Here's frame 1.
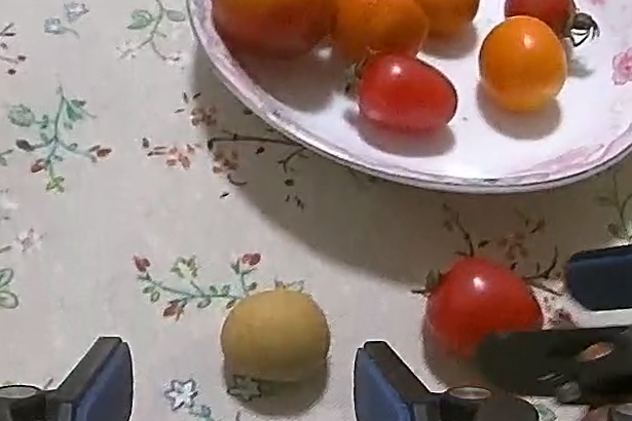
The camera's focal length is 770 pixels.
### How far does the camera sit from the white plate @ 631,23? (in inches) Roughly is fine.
The distance between the camera and the white plate @ 631,23 comes out to 11 inches.

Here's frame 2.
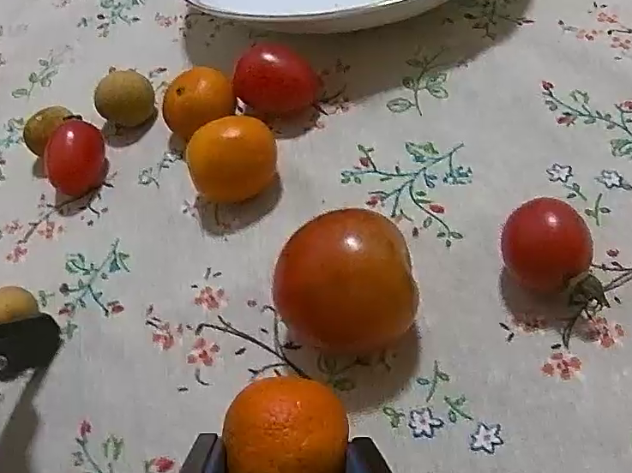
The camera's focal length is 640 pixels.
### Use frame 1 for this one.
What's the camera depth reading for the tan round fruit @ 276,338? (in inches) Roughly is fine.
By my estimate, the tan round fruit @ 276,338 is 8 inches from the camera.

